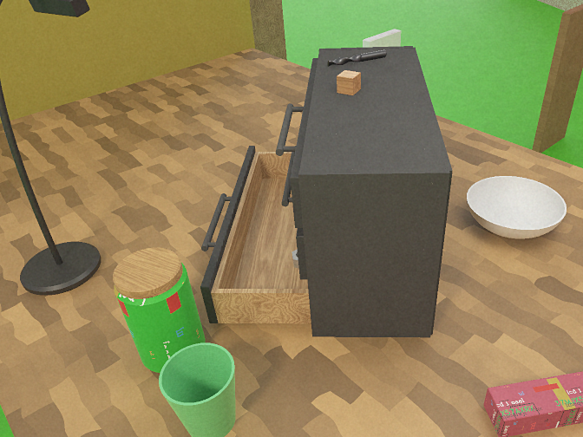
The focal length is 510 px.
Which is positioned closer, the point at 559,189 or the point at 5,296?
the point at 5,296

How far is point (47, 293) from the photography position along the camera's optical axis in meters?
0.824

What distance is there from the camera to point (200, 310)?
77.5 cm

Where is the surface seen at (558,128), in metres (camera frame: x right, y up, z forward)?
(1.226, 0.413, 2.265)

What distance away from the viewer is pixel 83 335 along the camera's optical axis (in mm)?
756

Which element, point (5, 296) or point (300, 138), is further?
point (5, 296)

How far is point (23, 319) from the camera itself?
794 mm

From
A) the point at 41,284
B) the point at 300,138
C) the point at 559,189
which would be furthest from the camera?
the point at 559,189

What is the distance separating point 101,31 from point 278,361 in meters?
1.159

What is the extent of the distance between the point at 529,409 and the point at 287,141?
799 millimetres

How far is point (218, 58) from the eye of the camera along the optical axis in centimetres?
170.4

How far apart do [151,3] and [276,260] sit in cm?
103.0

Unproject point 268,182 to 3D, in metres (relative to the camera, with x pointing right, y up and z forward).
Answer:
(-0.046, 0.072, 1.030)

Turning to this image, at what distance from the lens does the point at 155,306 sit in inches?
24.04

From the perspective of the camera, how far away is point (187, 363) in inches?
23.90

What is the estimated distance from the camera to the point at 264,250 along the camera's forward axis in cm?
85.9

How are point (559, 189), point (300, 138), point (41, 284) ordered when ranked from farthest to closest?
1. point (559, 189)
2. point (41, 284)
3. point (300, 138)

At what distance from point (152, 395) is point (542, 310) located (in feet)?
1.800

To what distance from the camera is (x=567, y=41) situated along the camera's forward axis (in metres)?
1.959

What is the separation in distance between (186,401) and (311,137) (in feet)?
1.155

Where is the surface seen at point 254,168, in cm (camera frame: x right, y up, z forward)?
(-6.9, 9.4, 96.7)

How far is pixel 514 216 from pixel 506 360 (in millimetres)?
326
